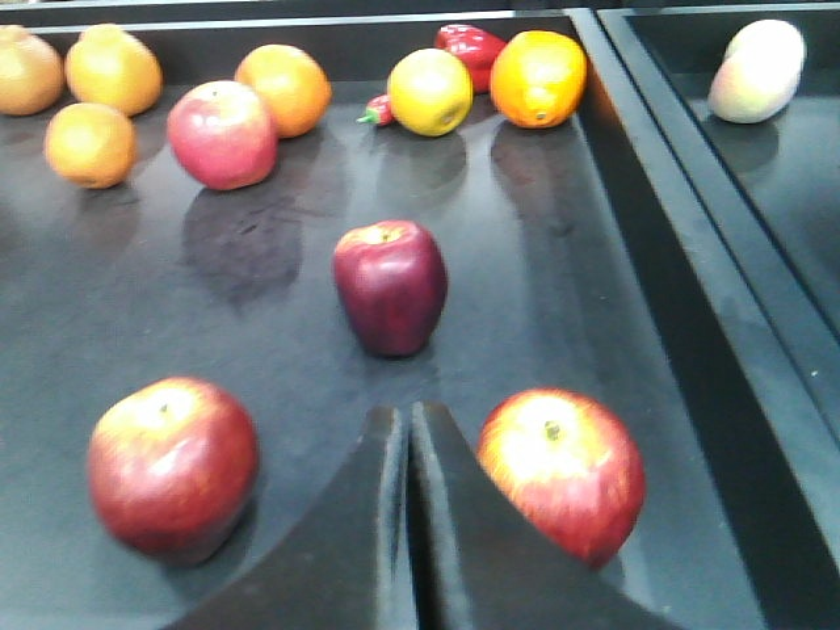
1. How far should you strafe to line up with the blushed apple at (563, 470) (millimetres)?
69 mm to the right
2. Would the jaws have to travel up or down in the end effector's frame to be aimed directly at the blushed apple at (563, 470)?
Down
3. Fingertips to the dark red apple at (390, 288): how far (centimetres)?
About 27.4 cm
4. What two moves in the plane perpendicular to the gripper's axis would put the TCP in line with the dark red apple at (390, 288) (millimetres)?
4 mm to the left, then 74 mm down
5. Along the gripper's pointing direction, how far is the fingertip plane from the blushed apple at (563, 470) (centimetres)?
About 12.5 cm
